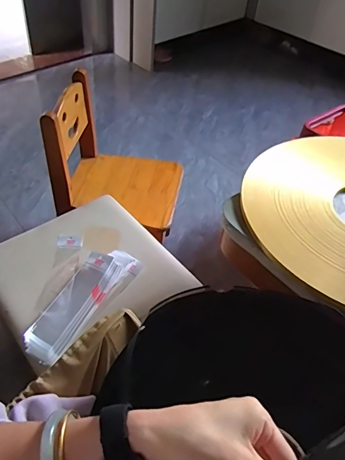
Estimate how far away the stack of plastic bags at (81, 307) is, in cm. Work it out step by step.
Endpoints: (124, 251), (32, 356)
Physical size: about 24.6 cm
Size in the image = sqrt((124 - 32)^2 + (356 - 251)^2) = 140 px
Focal length: about 390 px
Distance = focal length * physical size / size in the image = 390 * 24.6 / 140 = 68.5 cm
